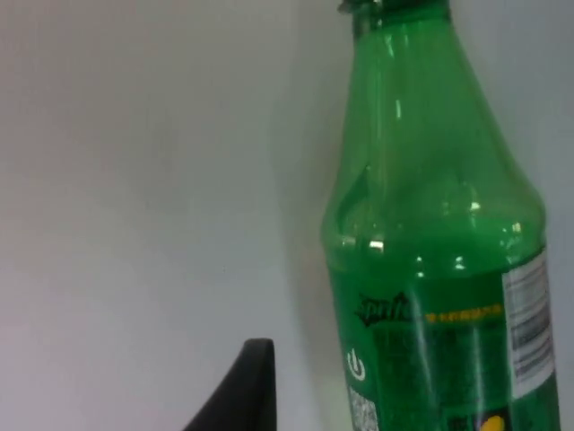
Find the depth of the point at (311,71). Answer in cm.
Estimated at 17.8 cm.

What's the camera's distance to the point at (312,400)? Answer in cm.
About 19.6 cm.

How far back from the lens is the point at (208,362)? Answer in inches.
Looks like 7.4 in.

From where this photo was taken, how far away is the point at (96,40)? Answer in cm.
It's 16.9 cm away.

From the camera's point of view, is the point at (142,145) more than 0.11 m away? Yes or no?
Yes.

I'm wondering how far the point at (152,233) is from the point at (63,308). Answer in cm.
It comes to 3.8 cm.

